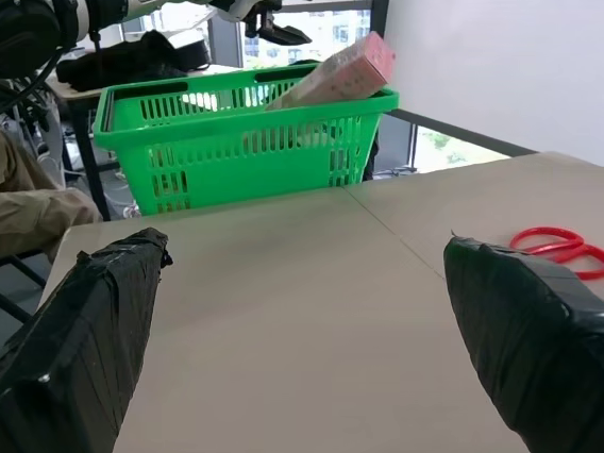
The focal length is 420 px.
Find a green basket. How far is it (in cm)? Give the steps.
Pixel: (198, 143)
Edges: (116, 152), (378, 121)
Span in pixels = sqrt((378 - 116)**2 + (152 - 121)**2) = 264 px
True span ~ 34.5 cm
Distance = focal length * true span / span in pixels = 420 * 34.5 / 264 = 54.9 cm
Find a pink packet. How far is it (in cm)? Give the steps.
Pixel: (354, 73)
Edges: (320, 63), (342, 100)
Span in pixels = sqrt((342 - 320)**2 + (100 - 63)**2) = 43 px
True span ~ 5.5 cm
Distance = focal length * true span / span in pixels = 420 * 5.5 / 43 = 53.7 cm
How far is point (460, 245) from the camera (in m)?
0.096
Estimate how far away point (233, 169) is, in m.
0.555
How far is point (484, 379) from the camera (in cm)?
8.3
